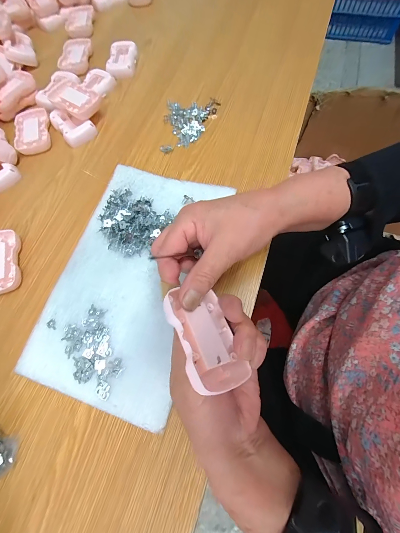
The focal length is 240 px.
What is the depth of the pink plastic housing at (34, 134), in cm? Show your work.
Edge pixels: (32, 108), (32, 155)
Actual size ≈ 8.2 cm
Apparent size = 155 - 108 = 47 px
Distance = focal length × actual size / apparent size = 240 × 8.2 / 47 = 41.9 cm
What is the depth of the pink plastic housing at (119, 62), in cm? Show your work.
Edge pixels: (121, 40), (121, 78)
Actual size ≈ 7.3 cm
Apparent size = 78 - 40 = 38 px
Distance = focal length × actual size / apparent size = 240 × 7.3 / 38 = 46.1 cm
